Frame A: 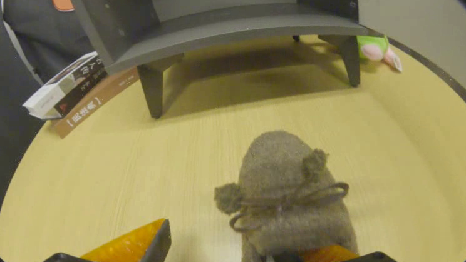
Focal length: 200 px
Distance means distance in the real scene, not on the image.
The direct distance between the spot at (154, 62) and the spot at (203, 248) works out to 28 cm.
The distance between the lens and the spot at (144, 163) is 25 cm.
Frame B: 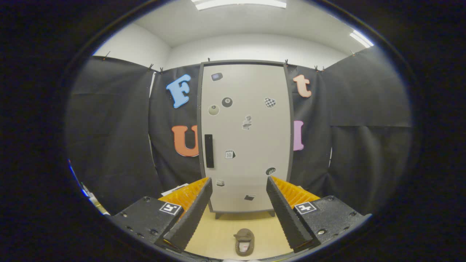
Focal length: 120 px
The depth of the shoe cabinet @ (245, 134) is 44 cm.
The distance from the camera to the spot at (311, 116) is 103 cm.
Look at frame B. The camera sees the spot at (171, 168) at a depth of 99 cm.
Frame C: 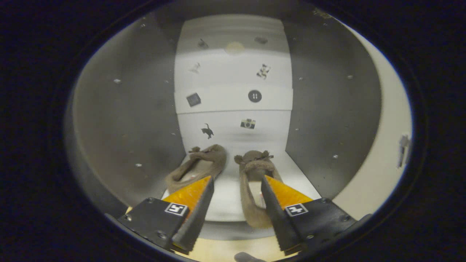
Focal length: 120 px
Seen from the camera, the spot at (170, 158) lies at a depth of 25 cm.
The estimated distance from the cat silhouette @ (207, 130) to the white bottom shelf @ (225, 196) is 22 cm.
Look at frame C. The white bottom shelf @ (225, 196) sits 19 cm from the camera.
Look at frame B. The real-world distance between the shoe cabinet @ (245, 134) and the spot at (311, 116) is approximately 99 cm.
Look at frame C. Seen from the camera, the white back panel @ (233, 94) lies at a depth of 31 cm.
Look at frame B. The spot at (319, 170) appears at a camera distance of 100 cm.
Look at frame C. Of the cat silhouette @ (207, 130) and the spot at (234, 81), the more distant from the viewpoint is the cat silhouette @ (207, 130).
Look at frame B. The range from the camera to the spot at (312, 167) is 102 cm.
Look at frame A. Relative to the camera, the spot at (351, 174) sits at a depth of 19 cm.
